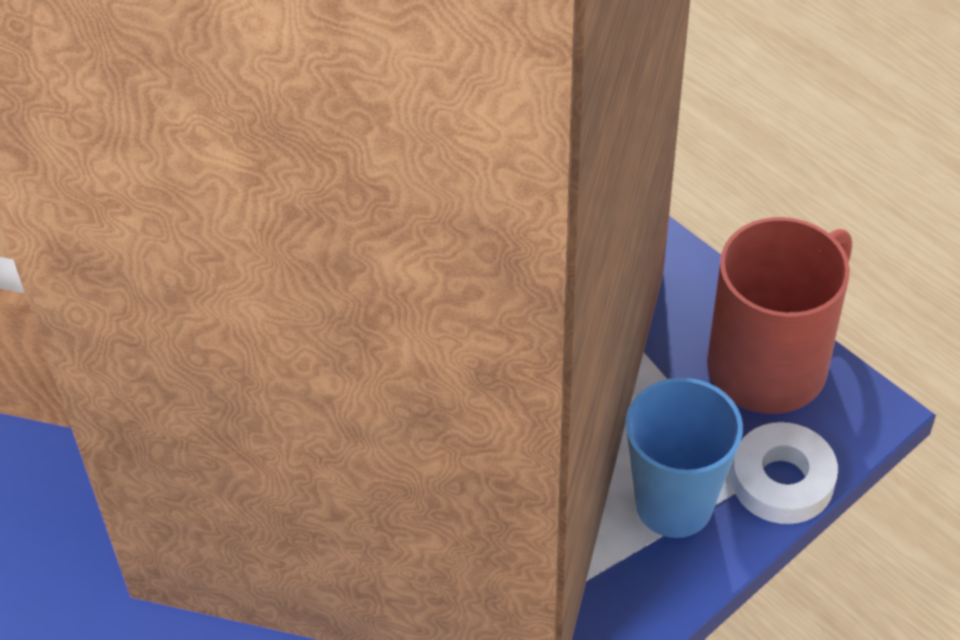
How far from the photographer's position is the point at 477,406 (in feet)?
3.014

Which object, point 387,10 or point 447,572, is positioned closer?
point 387,10

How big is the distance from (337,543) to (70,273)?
9.80 inches

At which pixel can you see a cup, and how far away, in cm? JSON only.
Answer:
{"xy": [682, 441], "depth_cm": 122.0}

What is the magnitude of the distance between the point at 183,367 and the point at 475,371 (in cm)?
16.8

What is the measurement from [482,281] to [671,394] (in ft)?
1.237

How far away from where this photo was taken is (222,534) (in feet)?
3.595

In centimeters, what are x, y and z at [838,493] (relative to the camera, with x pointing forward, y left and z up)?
(123.9, -24.5, -11.9)

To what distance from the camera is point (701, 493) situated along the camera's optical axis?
45.80 inches

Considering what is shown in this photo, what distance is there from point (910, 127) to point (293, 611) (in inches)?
53.72

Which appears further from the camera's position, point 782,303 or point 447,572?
point 782,303

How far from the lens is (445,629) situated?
1119 mm

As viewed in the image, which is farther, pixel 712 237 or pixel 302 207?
pixel 712 237

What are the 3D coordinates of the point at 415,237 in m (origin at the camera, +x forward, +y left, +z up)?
(0.824, 0.029, 0.038)

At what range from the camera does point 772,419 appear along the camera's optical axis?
1.277m

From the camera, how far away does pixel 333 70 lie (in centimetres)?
75.2

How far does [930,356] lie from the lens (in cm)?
205.2

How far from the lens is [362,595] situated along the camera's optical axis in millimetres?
1112
